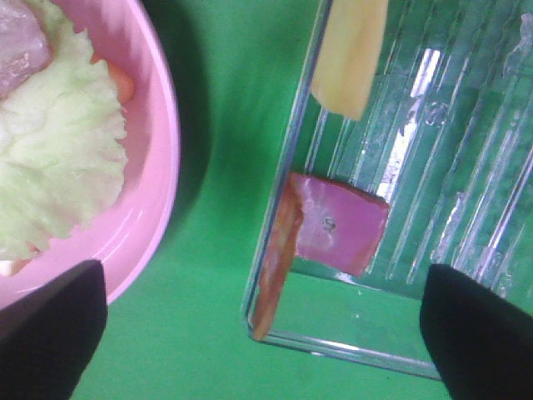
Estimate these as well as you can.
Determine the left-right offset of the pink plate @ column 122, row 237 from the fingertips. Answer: Left by 6.6 cm.
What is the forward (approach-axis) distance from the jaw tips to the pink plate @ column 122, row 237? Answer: 7.3 cm.
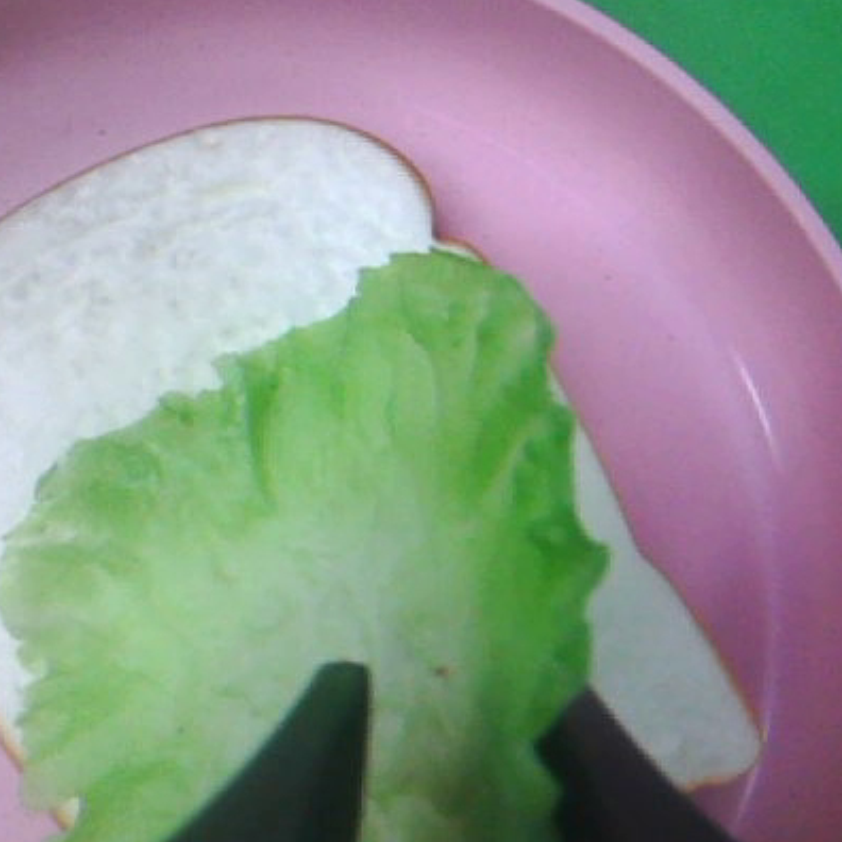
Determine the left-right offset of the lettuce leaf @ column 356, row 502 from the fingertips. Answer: Left by 1.0 cm.
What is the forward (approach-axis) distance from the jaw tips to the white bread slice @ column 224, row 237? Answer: 6.5 cm.
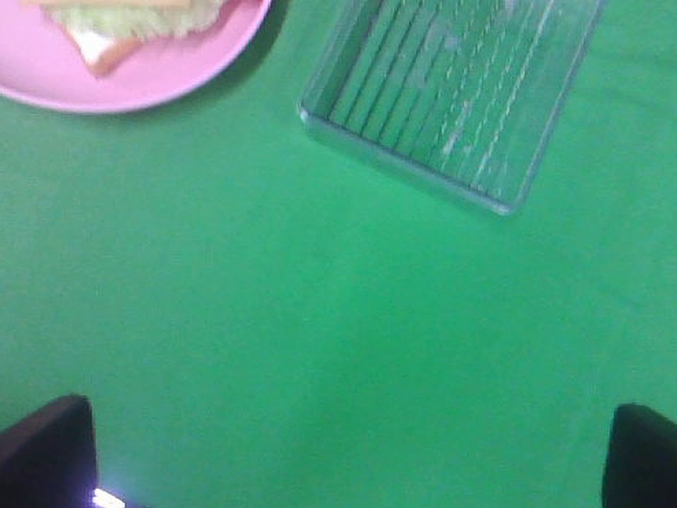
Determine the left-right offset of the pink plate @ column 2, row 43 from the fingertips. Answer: Left by 18.3 cm.
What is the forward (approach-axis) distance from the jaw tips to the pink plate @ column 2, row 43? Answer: 29.0 cm.
